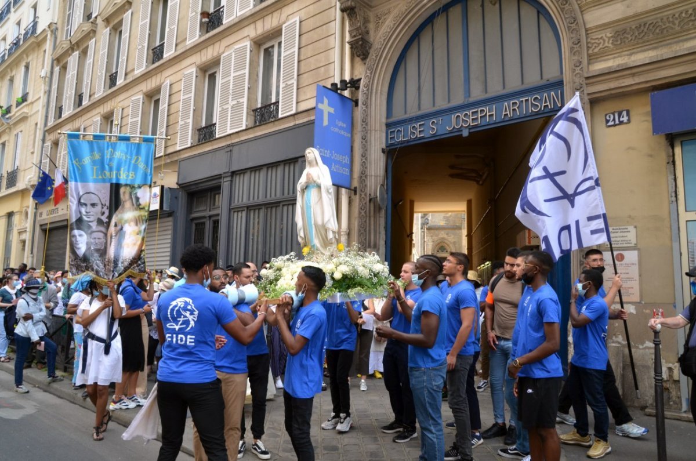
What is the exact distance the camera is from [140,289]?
277 inches

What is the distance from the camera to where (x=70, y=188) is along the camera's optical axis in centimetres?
644

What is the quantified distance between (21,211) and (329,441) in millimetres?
24336

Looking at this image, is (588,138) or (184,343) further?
(588,138)

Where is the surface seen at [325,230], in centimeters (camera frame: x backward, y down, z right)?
(-667, 0, -31)

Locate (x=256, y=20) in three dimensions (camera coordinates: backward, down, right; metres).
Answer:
(-12.76, -5.64, -2.45)

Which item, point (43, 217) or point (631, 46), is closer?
point (631, 46)

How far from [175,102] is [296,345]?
13204mm

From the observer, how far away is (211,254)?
3652 millimetres

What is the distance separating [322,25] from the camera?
1114 cm

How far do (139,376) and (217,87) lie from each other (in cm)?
939

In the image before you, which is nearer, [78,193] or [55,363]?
[78,193]

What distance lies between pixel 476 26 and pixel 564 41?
203 cm

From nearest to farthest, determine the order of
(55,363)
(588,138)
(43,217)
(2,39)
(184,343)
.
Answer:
(184,343)
(588,138)
(55,363)
(43,217)
(2,39)

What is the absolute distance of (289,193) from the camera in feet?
37.6

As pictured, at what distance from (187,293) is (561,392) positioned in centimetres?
473

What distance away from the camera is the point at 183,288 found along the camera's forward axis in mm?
3434

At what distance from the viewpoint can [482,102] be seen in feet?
28.7

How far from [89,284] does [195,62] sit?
32.5ft

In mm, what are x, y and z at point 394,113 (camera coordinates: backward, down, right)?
(-10180, -2493, 999)

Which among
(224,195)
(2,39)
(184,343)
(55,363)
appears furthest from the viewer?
(2,39)

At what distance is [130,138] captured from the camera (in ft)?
23.3

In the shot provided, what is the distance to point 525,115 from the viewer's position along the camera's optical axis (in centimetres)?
820
